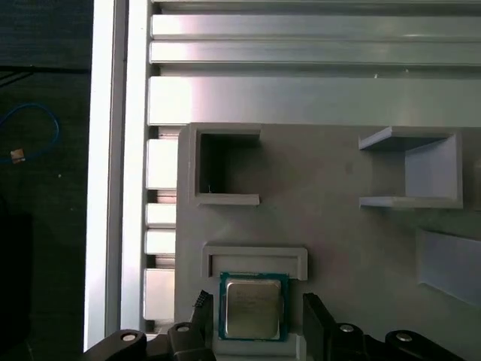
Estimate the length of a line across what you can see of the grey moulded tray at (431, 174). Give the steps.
Physical size: about 3.8 cm
Edges: (410, 127), (410, 207)
Size in the image = 207 - 127 = 80 px
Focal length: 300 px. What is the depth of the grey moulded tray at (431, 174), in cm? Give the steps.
Depth = focal length * physical size / size in the image = 300 * 3.8 / 80 = 14.2 cm
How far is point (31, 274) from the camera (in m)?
1.029
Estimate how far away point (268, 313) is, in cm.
15.9
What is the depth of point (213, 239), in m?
0.175
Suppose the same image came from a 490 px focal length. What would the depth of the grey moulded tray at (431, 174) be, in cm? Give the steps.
Depth = focal length * physical size / size in the image = 490 * 3.8 / 80 = 23.3 cm
